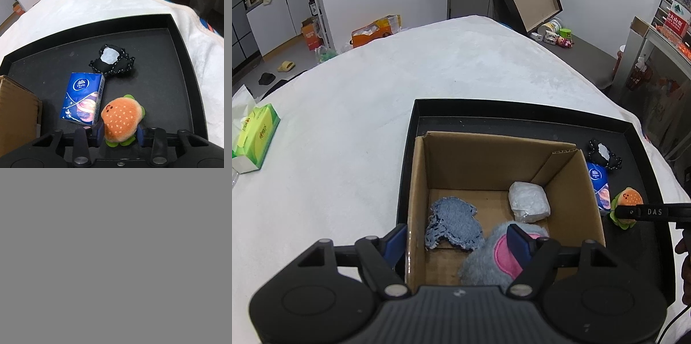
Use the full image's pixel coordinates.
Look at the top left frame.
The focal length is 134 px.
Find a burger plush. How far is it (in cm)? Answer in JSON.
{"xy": [122, 116], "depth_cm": 12.5}
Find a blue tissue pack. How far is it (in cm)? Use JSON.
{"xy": [83, 100], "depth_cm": 17.3}
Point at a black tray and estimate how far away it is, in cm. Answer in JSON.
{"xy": [180, 57], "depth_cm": 19.2}
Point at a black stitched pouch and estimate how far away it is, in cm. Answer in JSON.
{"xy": [113, 61], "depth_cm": 19.4}
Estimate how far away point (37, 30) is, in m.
0.331
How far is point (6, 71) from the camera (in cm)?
26.3
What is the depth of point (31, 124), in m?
0.165
